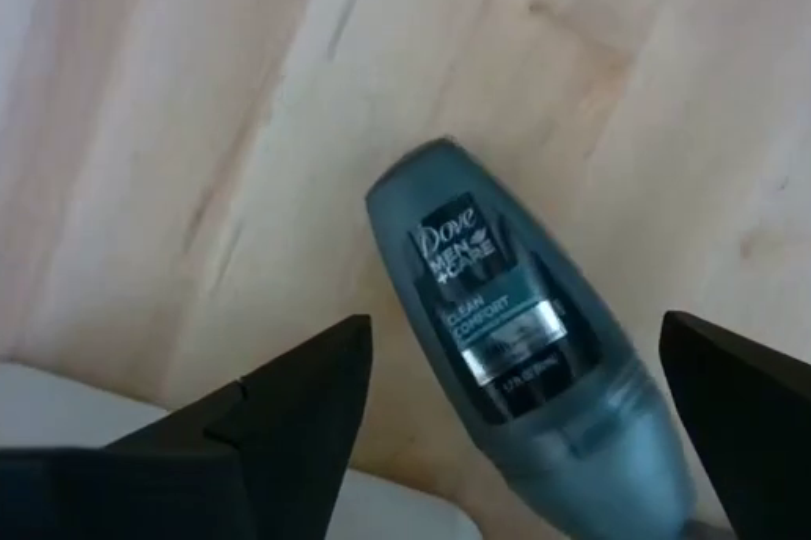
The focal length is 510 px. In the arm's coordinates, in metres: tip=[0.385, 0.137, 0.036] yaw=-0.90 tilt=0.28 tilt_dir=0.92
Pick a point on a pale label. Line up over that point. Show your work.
Pale label: pixel (506, 328)
Where the gripper would land: (528, 337)
Error right in the picture ≈ -0.005 m
Error up in the picture ≈ 0.002 m
Picture right, in the arm's axes = (cos(yaw), sin(yaw)) = (cos(-0.90), sin(-0.90)) = (0.622, -0.783)
Picture up, in the arm's axes = (-sin(yaw), cos(yaw)) = (0.783, 0.622)
Move = error right * picture right + error up * picture up = -0.005 * (0.622, -0.783) + 0.002 * (0.783, 0.622) = (-0.002, 0.005) m
Goal = tip + move = (0.385, 0.137) + (-0.002, 0.005) = (0.383, 0.142) m
Distance to move = sqrt((-0.002)^2 + 0.005^2) = 0.005 m
Lined up already (within 0.02 m)? 0.005 < 0.02, so yes
